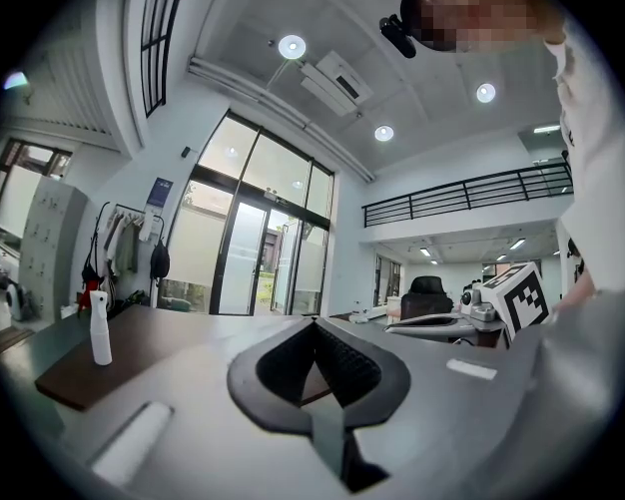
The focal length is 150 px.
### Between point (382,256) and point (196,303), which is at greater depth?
point (382,256)

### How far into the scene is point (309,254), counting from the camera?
3.76 meters

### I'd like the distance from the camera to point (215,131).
2.29 meters

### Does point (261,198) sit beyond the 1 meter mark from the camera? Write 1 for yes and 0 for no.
1

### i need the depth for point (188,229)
2.14 meters

